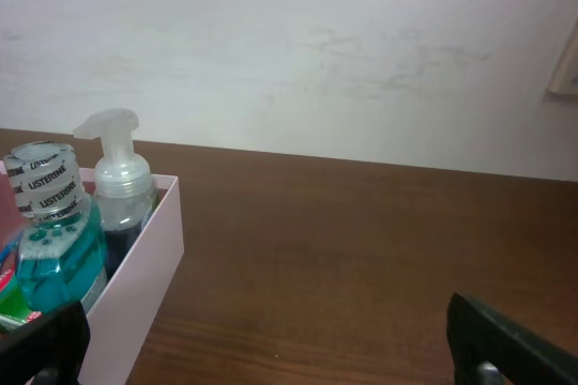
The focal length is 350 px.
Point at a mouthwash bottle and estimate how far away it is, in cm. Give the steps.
Location: (62, 246)
Edges: (25, 230), (99, 222)
Apparent size = √((99 − 25)² + (230 − 222)²) = 74 px
Real size ≈ 3.8 cm
Depth = focal length × real size ÷ apparent size = 350 × 3.8 ÷ 74 = 18.0 cm
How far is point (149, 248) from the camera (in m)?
0.269
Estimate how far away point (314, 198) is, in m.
0.491
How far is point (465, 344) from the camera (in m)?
0.079
